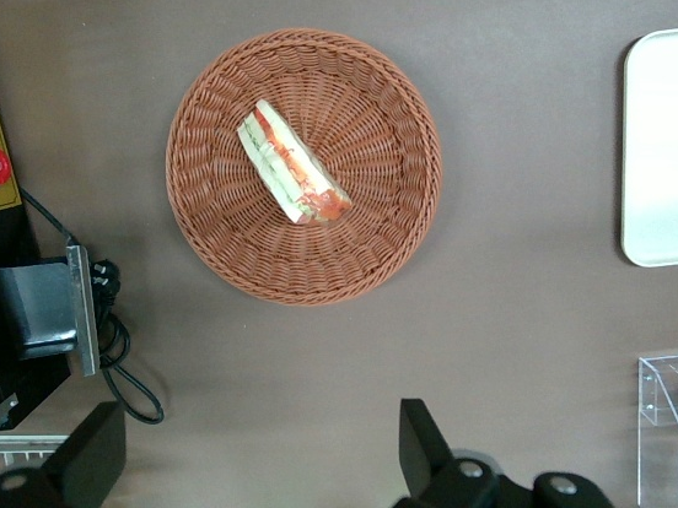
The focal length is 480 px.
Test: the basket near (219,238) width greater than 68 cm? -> No.
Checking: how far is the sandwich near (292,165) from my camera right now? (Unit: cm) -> 45.4 cm.
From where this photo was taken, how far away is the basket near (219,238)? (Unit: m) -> 0.546 m.
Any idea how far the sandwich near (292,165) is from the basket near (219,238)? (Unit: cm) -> 14.9 cm.
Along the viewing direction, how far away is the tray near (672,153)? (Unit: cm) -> 53.7 cm.
